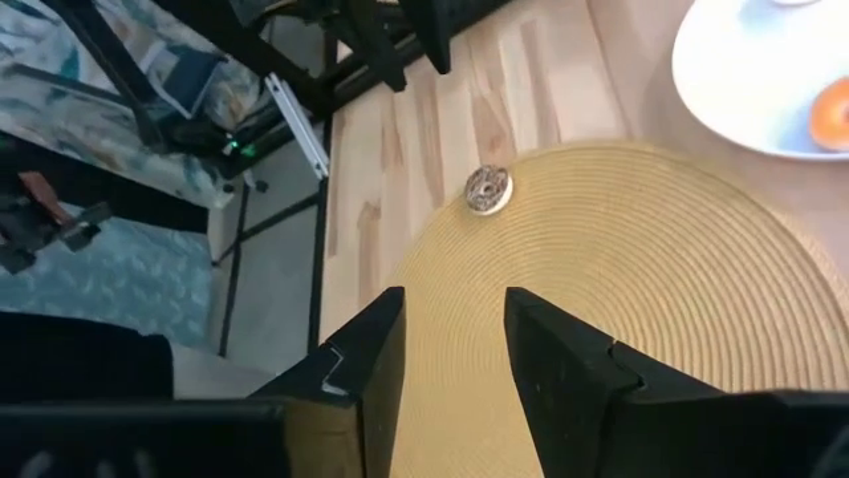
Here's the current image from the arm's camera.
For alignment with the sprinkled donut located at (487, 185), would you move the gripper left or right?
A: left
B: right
B: right
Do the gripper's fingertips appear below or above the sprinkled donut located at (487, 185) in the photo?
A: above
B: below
B: below
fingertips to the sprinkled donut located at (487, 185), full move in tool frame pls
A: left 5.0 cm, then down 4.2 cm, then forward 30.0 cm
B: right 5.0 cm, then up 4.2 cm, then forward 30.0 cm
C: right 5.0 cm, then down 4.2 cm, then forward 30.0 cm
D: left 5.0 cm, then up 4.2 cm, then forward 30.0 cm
C: right 5.0 cm, then down 4.2 cm, then forward 30.0 cm
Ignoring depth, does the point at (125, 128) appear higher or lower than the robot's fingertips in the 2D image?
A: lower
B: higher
B: higher
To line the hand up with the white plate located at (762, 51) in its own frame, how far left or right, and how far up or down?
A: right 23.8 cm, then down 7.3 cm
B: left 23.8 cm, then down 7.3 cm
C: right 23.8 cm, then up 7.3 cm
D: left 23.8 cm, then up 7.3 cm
C: right 23.8 cm, then up 7.3 cm
